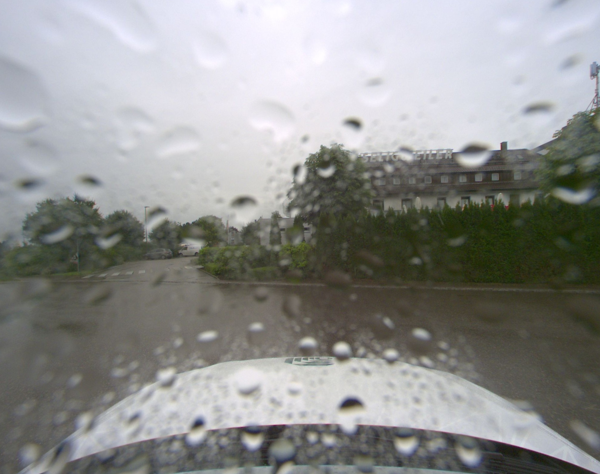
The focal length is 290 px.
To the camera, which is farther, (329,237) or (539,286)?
(329,237)

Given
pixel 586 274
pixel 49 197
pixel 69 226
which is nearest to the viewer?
pixel 586 274

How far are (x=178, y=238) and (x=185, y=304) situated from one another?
1841 inches

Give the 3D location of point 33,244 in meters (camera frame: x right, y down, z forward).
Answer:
(-27.47, 0.85, 30.68)

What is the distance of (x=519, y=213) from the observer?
10.1 metres

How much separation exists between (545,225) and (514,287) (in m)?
2.40

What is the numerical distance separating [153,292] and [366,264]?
856 centimetres

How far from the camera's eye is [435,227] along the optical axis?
11160 mm

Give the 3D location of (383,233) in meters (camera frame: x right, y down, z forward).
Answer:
(3.44, -0.14, 11.99)

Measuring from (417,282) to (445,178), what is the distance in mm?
26407

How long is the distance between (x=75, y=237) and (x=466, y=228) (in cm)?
2662

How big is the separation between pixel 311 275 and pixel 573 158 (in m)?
11.5

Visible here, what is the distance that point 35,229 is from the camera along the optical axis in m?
22.6

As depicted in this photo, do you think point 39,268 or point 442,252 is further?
point 39,268

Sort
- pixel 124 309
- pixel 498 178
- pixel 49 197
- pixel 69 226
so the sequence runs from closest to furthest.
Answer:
pixel 124 309 → pixel 69 226 → pixel 49 197 → pixel 498 178

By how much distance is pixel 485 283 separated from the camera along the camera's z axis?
1043 cm

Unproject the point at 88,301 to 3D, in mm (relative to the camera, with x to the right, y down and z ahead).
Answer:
(-6875, 2096, 9572)

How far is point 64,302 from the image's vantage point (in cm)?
945

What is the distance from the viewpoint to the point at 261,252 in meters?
17.4

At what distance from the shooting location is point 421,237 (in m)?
11.4

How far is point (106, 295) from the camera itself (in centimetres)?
1121

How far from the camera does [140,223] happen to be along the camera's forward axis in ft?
151
